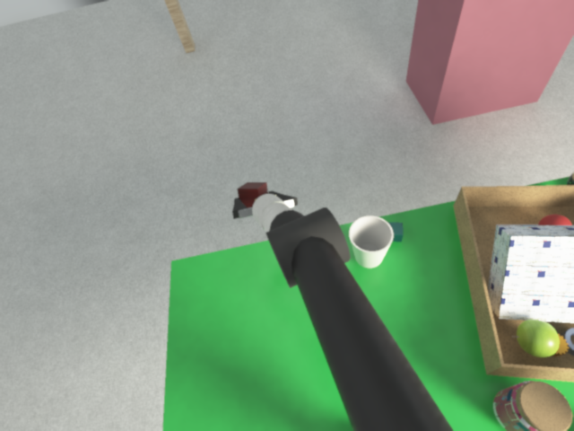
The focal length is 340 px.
* **the point at (562, 407) ↔ the block @ (251, 192) distance:** 59.2 cm
* **the cup @ (370, 240) ↔ the jar @ (533, 408) distance:** 40.5 cm
* **the point at (109, 211) ↔ the point at (250, 156) distance:** 95.8 cm
* **the point at (552, 350) ↔ the point at (41, 238) distance:** 250.7 cm
* **the point at (170, 148) ↔ the point at (343, 409) distance:** 217.7 cm
